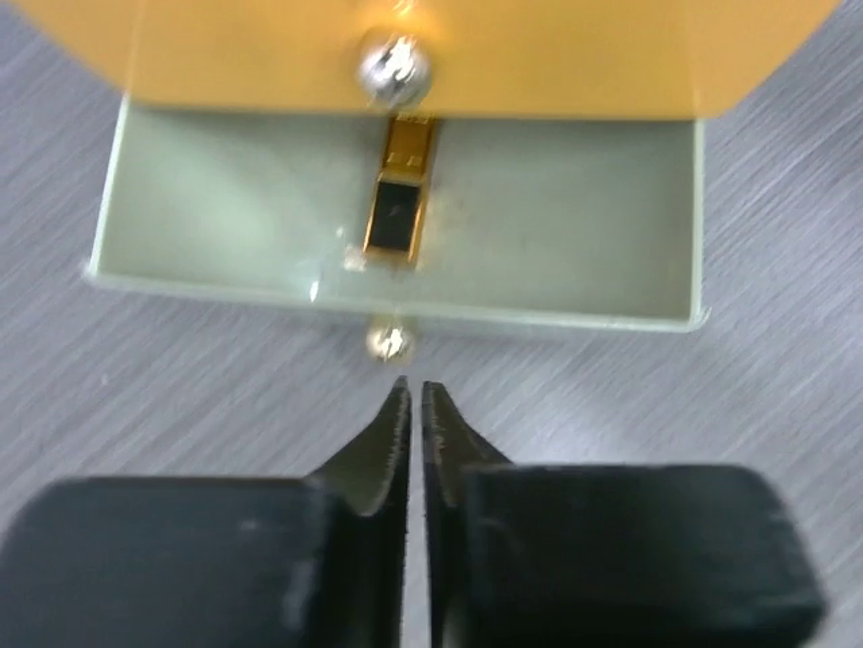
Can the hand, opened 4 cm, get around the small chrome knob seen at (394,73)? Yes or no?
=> yes
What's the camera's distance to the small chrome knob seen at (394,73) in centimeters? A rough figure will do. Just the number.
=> 14
